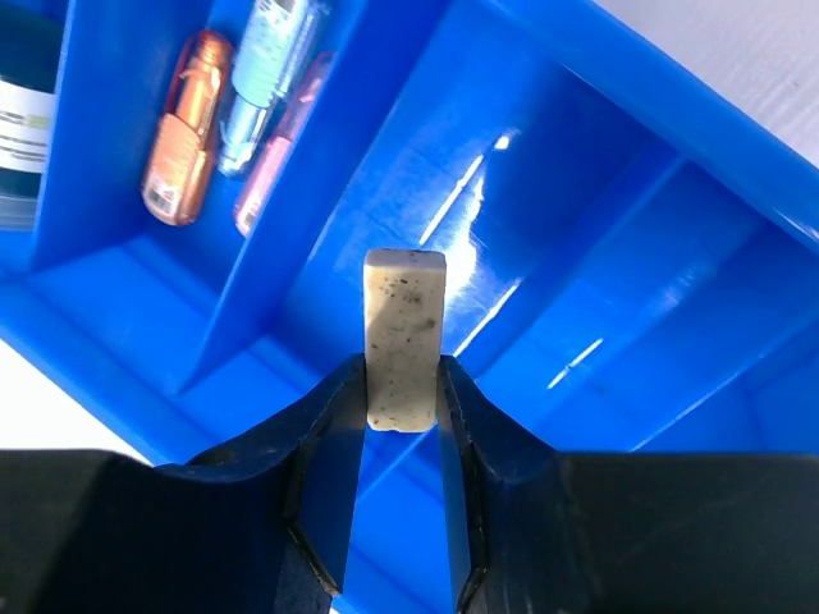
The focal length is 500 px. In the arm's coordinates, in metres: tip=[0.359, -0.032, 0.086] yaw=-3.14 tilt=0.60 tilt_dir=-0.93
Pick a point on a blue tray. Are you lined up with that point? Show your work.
Blue tray: pixel (428, 156)
Going straight down, the gripper lands at: (401, 367)
Gap right in the picture ~ -0.017 m (measured parallel to the ground, though from here the point appears right of the landing spot)
Gap up in the picture ~ 0.053 m
Picture right, in the arm's axes = (cos(yaw), sin(yaw)) = (cos(-3.14), sin(-3.14)) = (-1.000, -0.002)
Picture up, in the arm's axes = (-sin(yaw), cos(yaw)) = (0.002, -1.000)
Move = gap right * picture right + gap up * picture up = -0.017 * (-1.000, -0.002) + 0.053 * (0.002, -1.000) = (0.017, -0.053) m
Goal = tip + move = (0.359, -0.032) + (0.017, -0.053) = (0.376, -0.085) m
Length of the move = sqrt(0.017**2 + (-0.053)**2) = 0.056 m
Lined up (within 0.02 m)? 0.056 >= 0.02, so no
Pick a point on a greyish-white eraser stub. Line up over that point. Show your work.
Greyish-white eraser stub: pixel (405, 280)
Going straight down, the gripper lands at: (401, 367)
Gap right in the picture ~ 0.007 m
Gap up in the picture ~ 0.032 m
Picture right, in the arm's axes = (cos(yaw), sin(yaw)) = (cos(-3.14), sin(-3.14)) = (-1.000, -0.002)
Picture up, in the arm's axes = (-sin(yaw), cos(yaw)) = (0.002, -1.000)
Move = gap right * picture right + gap up * picture up = 0.007 * (-1.000, -0.002) + 0.032 * (0.002, -1.000) = (-0.007, -0.032) m
Goal = tip + move = (0.359, -0.032) + (-0.007, -0.032) = (0.352, -0.064) m
Length of the move = sqrt((-0.007)**2 + (-0.032)**2) = 0.033 m
Lined up to begin with (within 0.02 m)? 0.033 >= 0.02, so no
